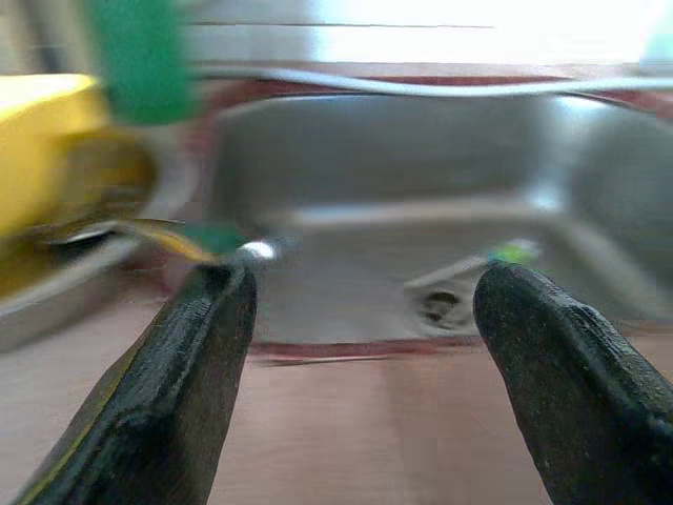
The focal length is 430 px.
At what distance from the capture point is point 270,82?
390 mm

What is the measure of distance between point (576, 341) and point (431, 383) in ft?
0.23

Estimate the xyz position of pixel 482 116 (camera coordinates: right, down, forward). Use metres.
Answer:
(0.143, -0.137, 0.425)

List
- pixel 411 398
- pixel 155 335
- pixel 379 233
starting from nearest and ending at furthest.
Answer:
pixel 155 335 < pixel 411 398 < pixel 379 233

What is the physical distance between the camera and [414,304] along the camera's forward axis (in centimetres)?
38.4

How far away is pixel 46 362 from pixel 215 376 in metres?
0.09

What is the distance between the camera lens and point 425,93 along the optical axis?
401mm

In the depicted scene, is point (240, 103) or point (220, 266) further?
point (240, 103)

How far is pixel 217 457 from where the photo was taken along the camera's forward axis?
77 mm

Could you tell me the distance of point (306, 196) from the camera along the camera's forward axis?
442mm

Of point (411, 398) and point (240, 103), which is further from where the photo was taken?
point (240, 103)

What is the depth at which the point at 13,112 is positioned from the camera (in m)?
0.15

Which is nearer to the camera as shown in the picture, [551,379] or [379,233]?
[551,379]

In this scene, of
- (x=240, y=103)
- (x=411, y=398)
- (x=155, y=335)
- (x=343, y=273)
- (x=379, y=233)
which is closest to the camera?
(x=155, y=335)

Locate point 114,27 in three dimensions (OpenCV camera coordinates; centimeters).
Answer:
(-13.7, -13.6, 25.5)

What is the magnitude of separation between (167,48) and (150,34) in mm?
14

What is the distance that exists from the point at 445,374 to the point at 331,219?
334mm

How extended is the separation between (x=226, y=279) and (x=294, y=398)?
0.06 meters

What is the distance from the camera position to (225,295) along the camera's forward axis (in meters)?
0.08

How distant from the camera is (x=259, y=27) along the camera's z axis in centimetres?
42.5

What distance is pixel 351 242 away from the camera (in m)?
0.45

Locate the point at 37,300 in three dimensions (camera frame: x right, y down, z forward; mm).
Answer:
(-95, 15, 131)

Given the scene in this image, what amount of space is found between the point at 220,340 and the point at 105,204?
0.13 metres
